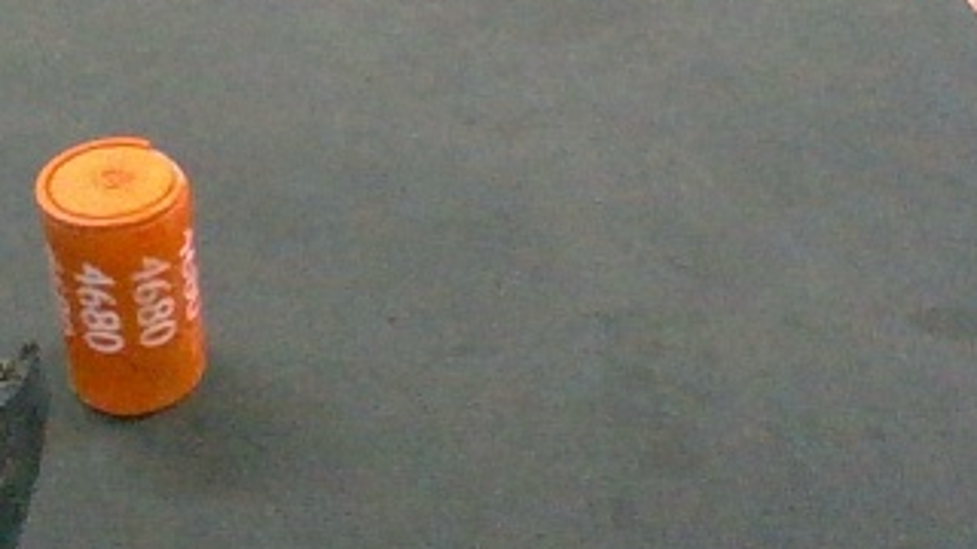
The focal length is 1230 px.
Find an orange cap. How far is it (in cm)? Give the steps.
Position in the image: (120, 279)
Edge pixels: (102, 138), (155, 414)
Apparent size = √((155 − 102)² + (414 − 138)²) = 281 px
Actual size ≈ 9.2 cm
Depth = focal length × actual size ÷ apparent size = 1230 × 9.2 ÷ 281 = 40.3 cm
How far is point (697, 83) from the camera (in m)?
0.61
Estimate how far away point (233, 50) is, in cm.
62.5
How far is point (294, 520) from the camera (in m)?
0.37
